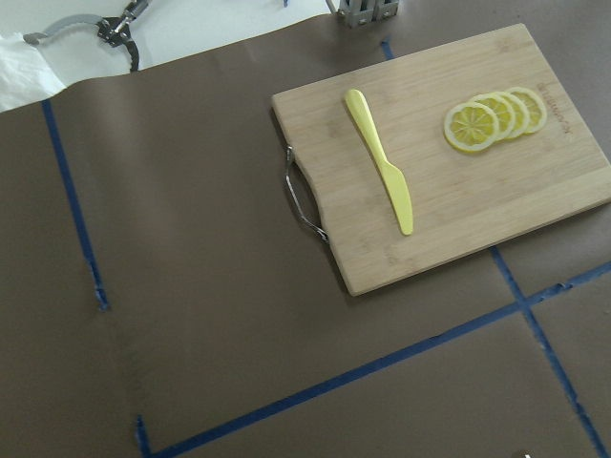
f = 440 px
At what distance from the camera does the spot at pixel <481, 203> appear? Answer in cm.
Approximately 47.7cm.
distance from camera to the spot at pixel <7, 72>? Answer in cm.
About 59.9cm from the camera.
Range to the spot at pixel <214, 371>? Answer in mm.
The depth is 431mm.
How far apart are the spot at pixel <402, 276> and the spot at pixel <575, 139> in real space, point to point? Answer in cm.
26.2cm or so.
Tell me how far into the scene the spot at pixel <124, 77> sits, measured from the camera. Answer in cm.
51.8cm.
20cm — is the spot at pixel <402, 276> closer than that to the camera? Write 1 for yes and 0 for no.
0
